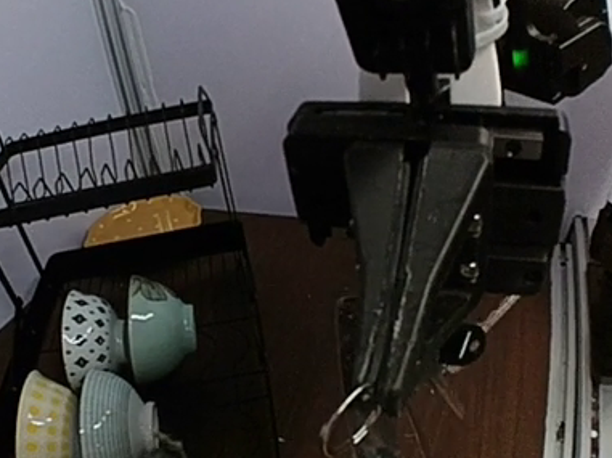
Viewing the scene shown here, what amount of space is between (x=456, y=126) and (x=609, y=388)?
17.98 inches

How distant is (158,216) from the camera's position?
86.8 centimetres

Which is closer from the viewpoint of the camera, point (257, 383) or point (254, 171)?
point (257, 383)

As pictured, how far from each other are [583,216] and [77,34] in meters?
0.827

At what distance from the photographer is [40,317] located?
0.621m

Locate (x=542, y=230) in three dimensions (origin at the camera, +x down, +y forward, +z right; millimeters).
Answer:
(1, 183, 85)

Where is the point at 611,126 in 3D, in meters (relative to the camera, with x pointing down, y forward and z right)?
(-0.130, 0.636, 0.409)

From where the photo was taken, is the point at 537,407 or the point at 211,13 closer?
the point at 537,407

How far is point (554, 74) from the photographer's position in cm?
24.1

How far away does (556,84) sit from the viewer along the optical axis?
0.245 m

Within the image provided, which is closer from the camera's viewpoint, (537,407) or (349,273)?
(537,407)

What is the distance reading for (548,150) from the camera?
0.171 meters

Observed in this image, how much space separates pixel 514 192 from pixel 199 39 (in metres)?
0.725

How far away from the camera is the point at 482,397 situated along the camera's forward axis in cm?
50.8

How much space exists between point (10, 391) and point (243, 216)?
467 millimetres

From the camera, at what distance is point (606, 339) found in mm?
527

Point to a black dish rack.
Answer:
[119, 164]

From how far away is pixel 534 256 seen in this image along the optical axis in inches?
7.31
